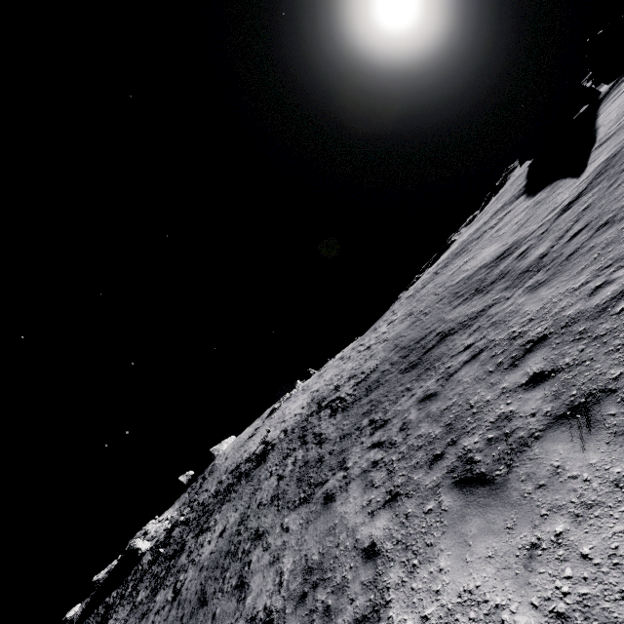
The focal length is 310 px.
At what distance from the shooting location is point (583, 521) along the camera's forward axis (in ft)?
9.27

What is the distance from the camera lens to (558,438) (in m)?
3.77

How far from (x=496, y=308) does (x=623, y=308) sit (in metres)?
5.34

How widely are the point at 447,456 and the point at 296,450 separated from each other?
13.3 metres

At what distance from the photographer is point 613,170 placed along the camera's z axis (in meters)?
9.47

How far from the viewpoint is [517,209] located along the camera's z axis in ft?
66.5

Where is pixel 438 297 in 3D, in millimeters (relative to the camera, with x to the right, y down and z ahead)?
(7518, -842, 18578)

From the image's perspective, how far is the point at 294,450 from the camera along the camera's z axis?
58.5 ft

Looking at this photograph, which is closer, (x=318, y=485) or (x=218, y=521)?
(x=318, y=485)

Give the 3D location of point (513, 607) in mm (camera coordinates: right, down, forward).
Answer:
(1792, 2634, 2777)

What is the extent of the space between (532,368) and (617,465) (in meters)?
2.55

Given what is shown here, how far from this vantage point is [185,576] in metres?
16.2

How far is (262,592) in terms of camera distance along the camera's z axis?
8234mm

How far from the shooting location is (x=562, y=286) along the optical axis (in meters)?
6.68

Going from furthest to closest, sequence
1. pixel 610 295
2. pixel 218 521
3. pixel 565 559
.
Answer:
pixel 218 521, pixel 610 295, pixel 565 559

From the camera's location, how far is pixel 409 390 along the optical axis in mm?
10836

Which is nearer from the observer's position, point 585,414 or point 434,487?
point 585,414

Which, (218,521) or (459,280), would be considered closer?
(459,280)

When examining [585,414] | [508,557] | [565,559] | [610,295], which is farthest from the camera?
[610,295]

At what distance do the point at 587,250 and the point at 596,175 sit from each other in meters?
6.27

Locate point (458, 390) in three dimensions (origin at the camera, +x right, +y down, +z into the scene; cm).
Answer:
(337, 181, 718)

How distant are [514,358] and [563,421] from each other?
7.64ft

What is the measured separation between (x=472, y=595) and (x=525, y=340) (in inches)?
179
